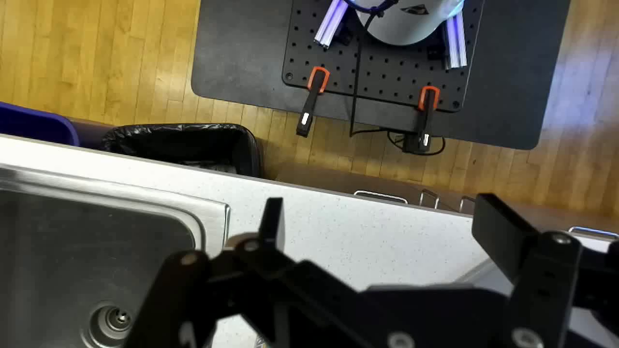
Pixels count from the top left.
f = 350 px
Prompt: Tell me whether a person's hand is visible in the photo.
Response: No, there isn't a person's hand in view.

Prompt: am i right that the surface at (397, 105) is further from camera than the bin seen at (194, 144)
Answer yes or no.
Response: no

Prompt: which is deeper the surface at (283, 63) or the surface at (303, 162)
Response: the surface at (303, 162)

Prompt: If I'm looking through this camera, how far away is the surface at (290, 62)?
Response: around 57.8 cm

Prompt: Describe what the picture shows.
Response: Seen from above, a black gripper hovers over a white speckled counter with a metal sink, while beyond it are a wooden floor, a black-lined bin and a dark surface with a perforated board held by orange-tipped clamps.

Prompt: Determine whether the surface at (443, 334) is positioned at a distance of less than 4 cm from the camera. Answer yes or no.
Response: no

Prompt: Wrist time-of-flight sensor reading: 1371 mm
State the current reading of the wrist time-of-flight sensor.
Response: The wrist time-of-flight sensor reads 1371 mm.

